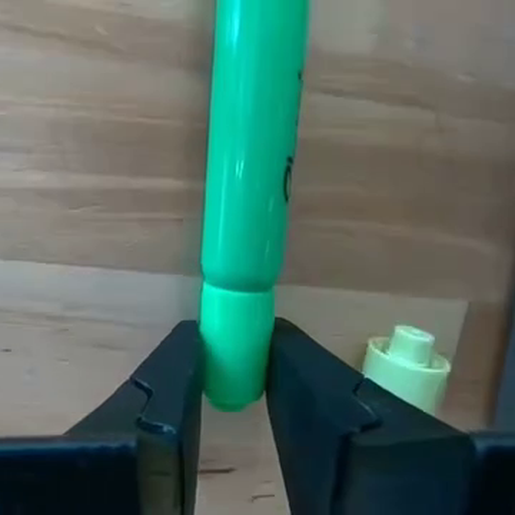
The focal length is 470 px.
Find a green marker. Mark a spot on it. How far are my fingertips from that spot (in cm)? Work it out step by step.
Where the fingertips would meet: pixel (237, 336), depth ≈ 10.9 cm
Green marker: pixel (253, 200), depth ≈ 8.4 cm
Forward = object depth − fingertip depth = 8.4 − 10.9 = -2.5 cm
Right of the fingertips ≈ 0.1 cm
Down from the fingertips ≈ -2.9 cm
Total distance = √(forward² + right² + down²) = √((-2.5)² + 0.1² + (-2.9)²) = 3.8 cm
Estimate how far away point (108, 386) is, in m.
0.110
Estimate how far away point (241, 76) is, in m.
0.080
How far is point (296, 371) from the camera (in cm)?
7.9
